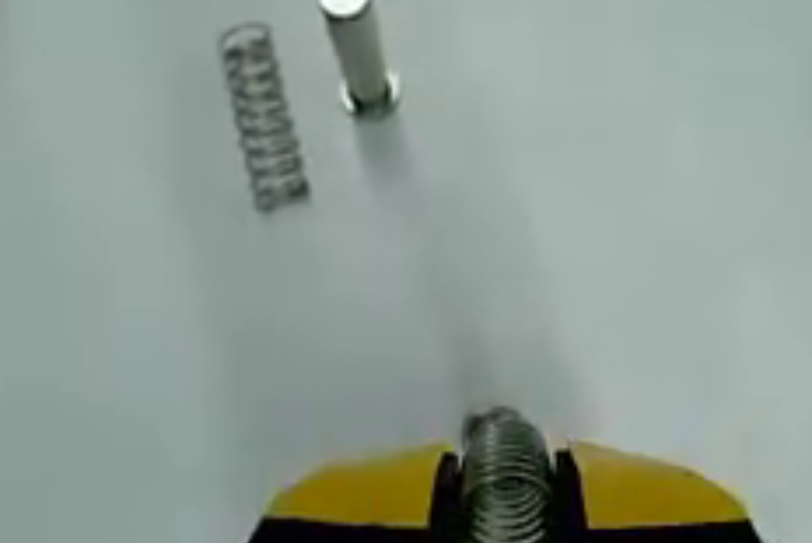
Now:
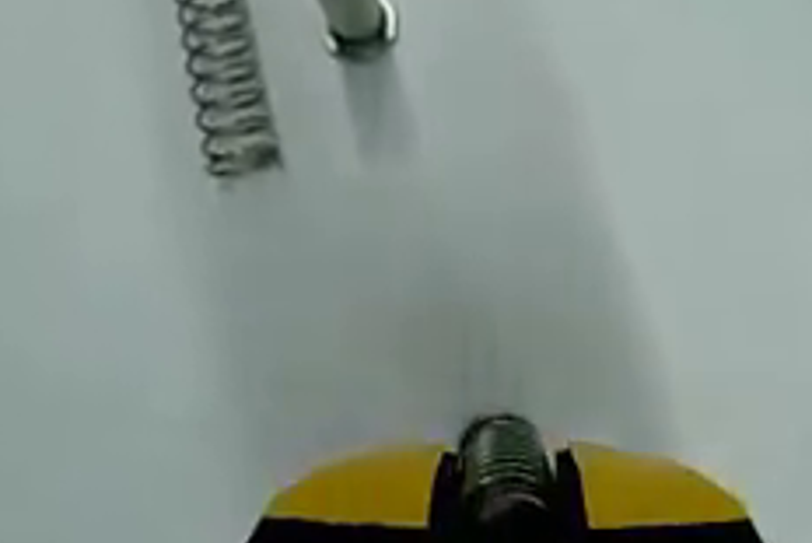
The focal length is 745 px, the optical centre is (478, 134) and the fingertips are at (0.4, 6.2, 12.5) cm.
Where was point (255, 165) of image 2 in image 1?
[289, 199]
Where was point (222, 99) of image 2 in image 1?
[265, 147]
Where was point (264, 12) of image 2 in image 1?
[293, 79]
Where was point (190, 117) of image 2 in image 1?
[239, 163]
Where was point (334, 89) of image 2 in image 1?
[350, 140]
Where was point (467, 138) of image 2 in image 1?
[465, 185]
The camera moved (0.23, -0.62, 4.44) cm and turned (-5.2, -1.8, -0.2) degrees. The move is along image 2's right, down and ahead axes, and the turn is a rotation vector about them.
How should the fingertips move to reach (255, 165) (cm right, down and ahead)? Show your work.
Match in image 1: (289, 199)
Lens distortion: small
Without the rotation = (289, 199) rotated by (5.2, 1.8, 0.2) degrees = (314, 130)
Shift in x = 314 − 255 = 59 px
Pixels from centre = 314 − 478 = -164 px
Depth = (focal length × move right − pixels from centre × move ahead) / shift = (745 × 0.23 − (-164) × 4.44) / 59 = (171.35 − (-728.16)) / 59 = 899.51 / 59 = 15.2 cm
Right of the camera ≈ -4.7 cm
Down from the camera ≈ 0.7 cm
Offset = (right, down, depth) − fingertips = (-4.7, 0.7, 15.2) − (0.4, 6.2, 12.5) = (-5.1, -5.5, 2.7) cm
Between the fingers? no
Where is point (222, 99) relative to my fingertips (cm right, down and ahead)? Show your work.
Match in image 1: (265, 147)
Lens distortion: small
Without the rotation = (265, 147) rotated by (5.2, 1.8, 0.2) degrees = (290, 79)
Shift in x = 290 − 222 = 68 px
Pixels from centre = 290 − 478 = -188 px
Depth = (focal length × move right − pixels from centre × move ahead) / shift = (745 × 0.23 − (-188) × 4.44) / 68 = (171.35 − (-834.72)) / 68 = 1006.07 / 68 = 14.8 cm
Right of the camera ≈ -5.3 cm
Down from the camera ≈ -0.7 cm
Offset = (right, down, depth) − fingertips = (-5.3, -0.7, 14.8) − (0.4, 6.2, 12.5) = (-5.7, -6.9, 2.3) cm
Between the fingers? no
